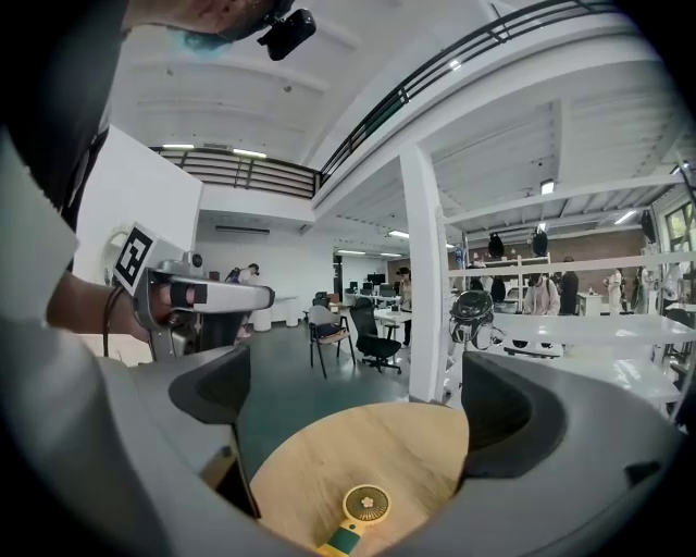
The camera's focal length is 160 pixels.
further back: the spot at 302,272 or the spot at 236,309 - The spot at 302,272
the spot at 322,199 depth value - 2.95 metres
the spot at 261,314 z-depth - 3.56 metres
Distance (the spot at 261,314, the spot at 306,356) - 1.83 metres
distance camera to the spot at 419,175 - 1.26 metres
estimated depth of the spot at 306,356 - 2.40 metres
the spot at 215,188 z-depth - 2.31 metres
